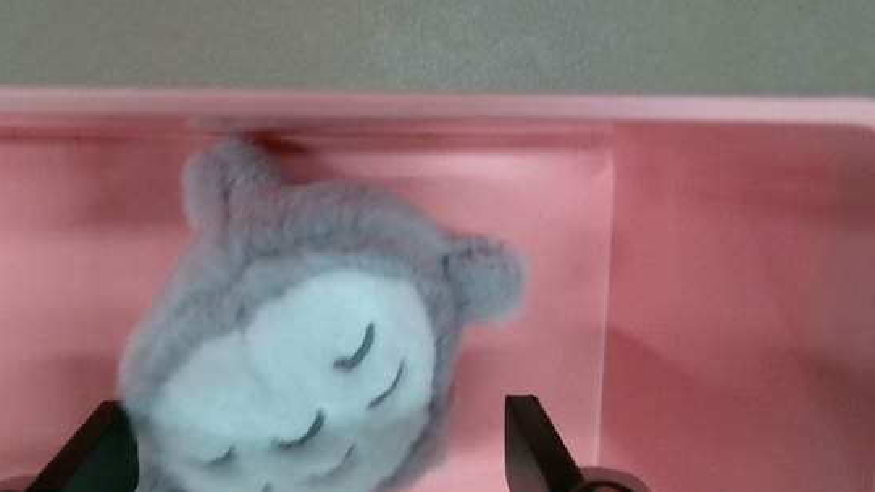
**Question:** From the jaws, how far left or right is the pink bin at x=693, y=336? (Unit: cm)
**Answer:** 9.7 centimeters right or so.

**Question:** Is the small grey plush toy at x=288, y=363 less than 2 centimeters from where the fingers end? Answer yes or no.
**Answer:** No

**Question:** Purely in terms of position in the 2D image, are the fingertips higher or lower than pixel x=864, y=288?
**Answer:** The fingertips are lower in the 2D image.

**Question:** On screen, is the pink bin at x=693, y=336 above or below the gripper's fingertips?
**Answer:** The pink bin at x=693, y=336 appears above the gripper's fingertips in the photo.

